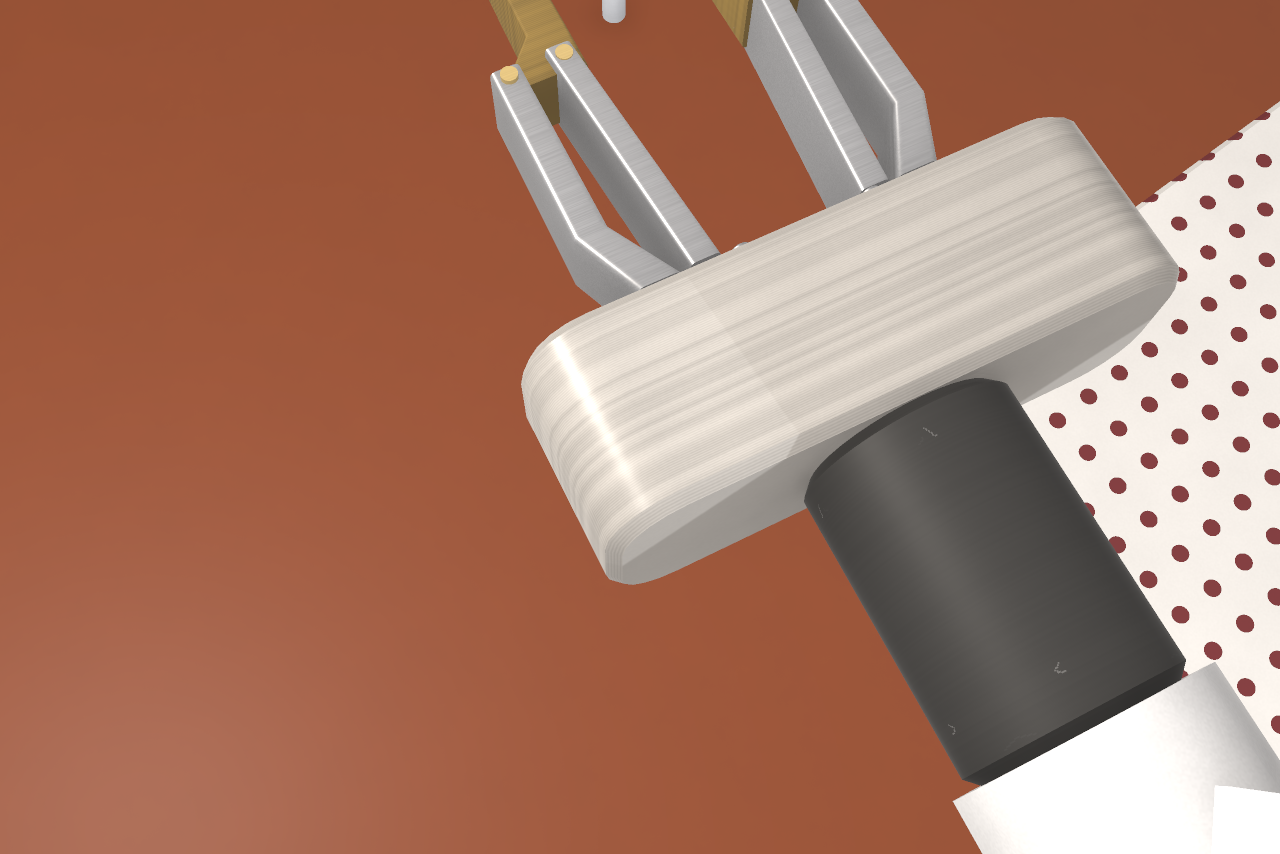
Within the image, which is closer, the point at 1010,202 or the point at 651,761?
the point at 1010,202

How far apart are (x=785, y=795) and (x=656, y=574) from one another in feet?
3.454

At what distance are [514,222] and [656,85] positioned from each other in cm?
24.6

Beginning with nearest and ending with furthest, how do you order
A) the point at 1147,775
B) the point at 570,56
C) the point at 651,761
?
the point at 1147,775 → the point at 570,56 → the point at 651,761

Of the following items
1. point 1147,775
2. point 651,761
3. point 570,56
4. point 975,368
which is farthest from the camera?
point 651,761

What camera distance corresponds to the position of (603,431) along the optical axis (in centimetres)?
28.5

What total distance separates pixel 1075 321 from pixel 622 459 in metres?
0.105

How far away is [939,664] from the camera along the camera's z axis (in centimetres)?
28.0

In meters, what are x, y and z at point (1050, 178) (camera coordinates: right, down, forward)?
(0.093, -0.057, 0.308)

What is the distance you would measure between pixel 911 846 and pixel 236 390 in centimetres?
84.0

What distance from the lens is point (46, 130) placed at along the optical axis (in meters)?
1.570

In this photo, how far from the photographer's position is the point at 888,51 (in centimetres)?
33.8

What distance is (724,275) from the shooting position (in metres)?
0.297

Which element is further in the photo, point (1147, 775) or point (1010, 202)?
point (1010, 202)

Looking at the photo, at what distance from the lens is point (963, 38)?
1628 mm

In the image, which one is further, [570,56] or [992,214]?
[570,56]

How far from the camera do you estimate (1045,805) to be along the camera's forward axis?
0.857ft

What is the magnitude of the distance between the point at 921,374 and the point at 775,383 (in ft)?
0.103

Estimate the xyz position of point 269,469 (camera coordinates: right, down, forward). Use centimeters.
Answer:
(-39.1, 4.5, 142.5)

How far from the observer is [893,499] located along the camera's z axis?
0.934 feet

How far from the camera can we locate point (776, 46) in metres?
0.343

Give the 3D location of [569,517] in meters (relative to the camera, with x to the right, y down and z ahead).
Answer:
(-0.074, 0.094, 1.410)

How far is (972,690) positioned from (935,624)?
0.049ft
